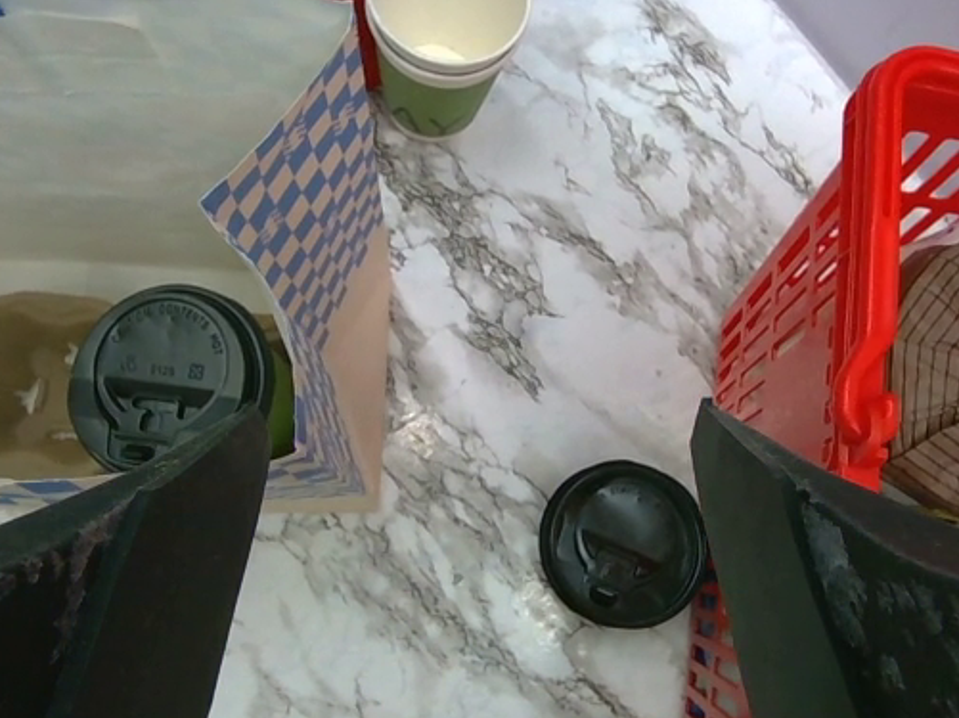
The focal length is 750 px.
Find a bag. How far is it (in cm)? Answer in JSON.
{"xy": [71, 133], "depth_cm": 28.5}
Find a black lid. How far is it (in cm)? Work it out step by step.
Pixel: (624, 538)
Edges: (624, 462), (624, 627)
Span in the image = 627 - 462 = 165 px
True span ≈ 9.1 cm
Depth = focal length × true span / span in the image = 750 × 9.1 / 165 = 41.4 cm
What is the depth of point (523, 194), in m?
0.513
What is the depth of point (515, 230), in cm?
50.5
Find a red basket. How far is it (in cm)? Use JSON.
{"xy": [952, 136], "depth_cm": 30.5}
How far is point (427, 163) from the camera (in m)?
0.511
